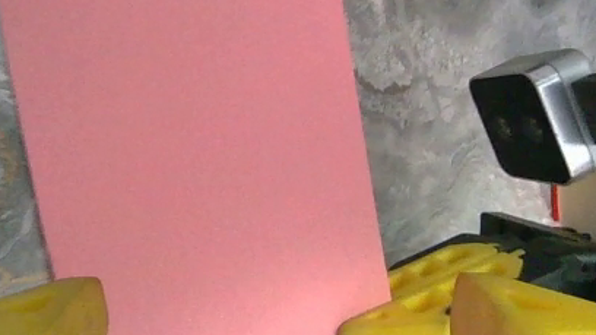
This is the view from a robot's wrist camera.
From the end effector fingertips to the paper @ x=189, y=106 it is 3 in.
